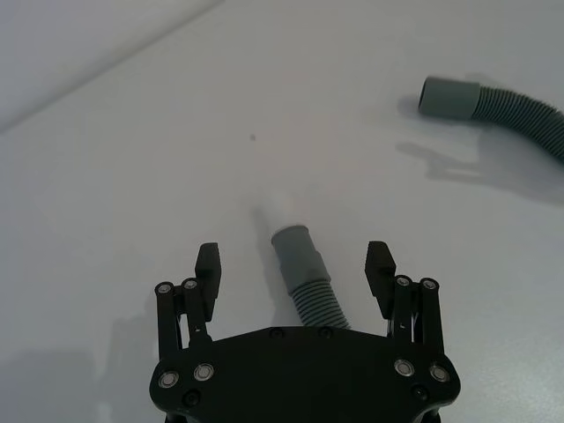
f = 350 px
- Work out how far the surface at x=515, y=233 is from the camera's viewpoint. Answer in inches.
- 9.6 in
- Locate a smooth collar and estimate the distance from the camera (inches). Answer 'missing' if you can't see it.
- x=294, y=250, 8.2 in
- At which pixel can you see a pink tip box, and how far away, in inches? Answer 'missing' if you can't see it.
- missing
- Distance of the surface at x=300, y=288 from camera < 3.1 in? (yes/no)
- no
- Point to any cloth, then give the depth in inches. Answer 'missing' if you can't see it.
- missing
